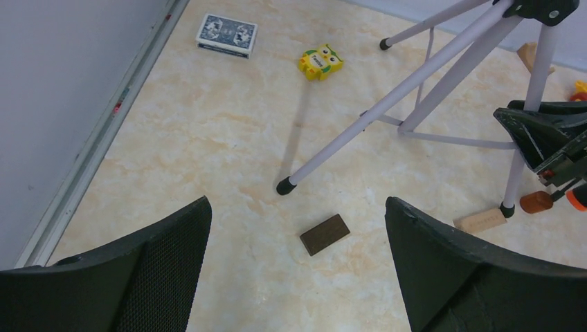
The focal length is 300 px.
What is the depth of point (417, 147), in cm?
48.3
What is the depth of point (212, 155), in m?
0.421
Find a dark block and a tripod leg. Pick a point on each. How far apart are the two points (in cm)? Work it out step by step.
Dark block: at (325, 234), depth ≈ 38.8 cm
Tripod leg: at (529, 104), depth ≈ 31.5 cm
Offset across the image ≈ 26.2 cm
Depth offset = 38.8 - 31.5 = 7.3 cm
Distance = √(offset across the image² + depth offset²) = √(26.2² + 7.3²) = 27.2 cm
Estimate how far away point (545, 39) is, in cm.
26.4
